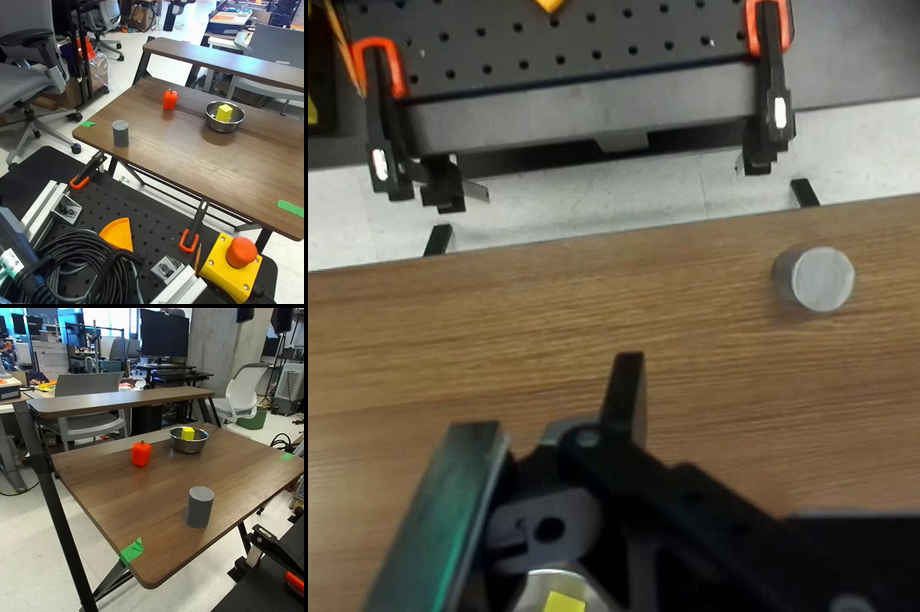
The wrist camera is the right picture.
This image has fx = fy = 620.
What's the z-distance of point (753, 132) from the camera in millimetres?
458 mm
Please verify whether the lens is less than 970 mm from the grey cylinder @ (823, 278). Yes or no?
yes
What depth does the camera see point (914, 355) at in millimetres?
458 mm
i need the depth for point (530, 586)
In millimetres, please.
506 mm
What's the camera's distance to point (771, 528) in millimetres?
82 mm
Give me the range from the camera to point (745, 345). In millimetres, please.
472 mm
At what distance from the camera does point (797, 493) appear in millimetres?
480 mm
